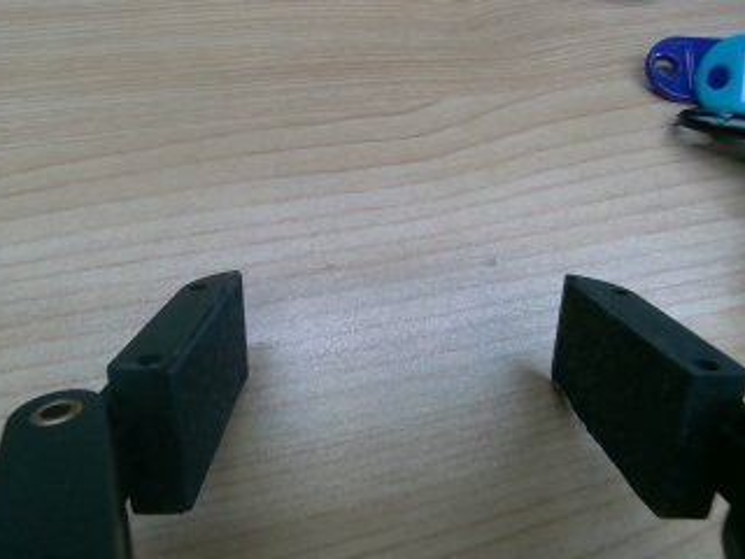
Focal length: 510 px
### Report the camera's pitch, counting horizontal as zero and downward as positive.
about 60 deg

